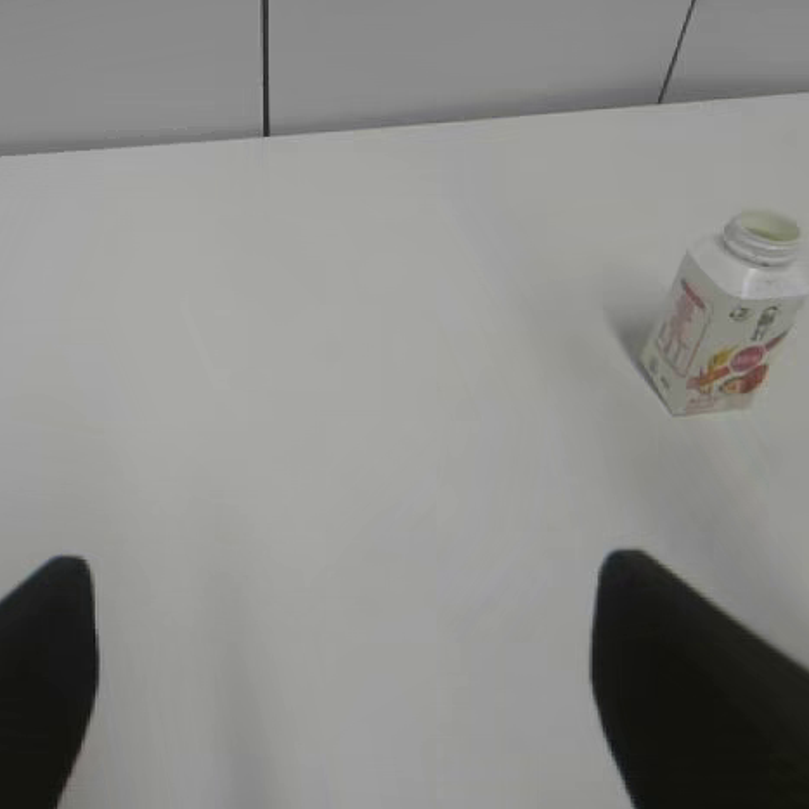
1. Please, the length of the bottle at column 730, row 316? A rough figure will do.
12 cm or so.
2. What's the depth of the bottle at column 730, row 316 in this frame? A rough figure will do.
46 cm or so.
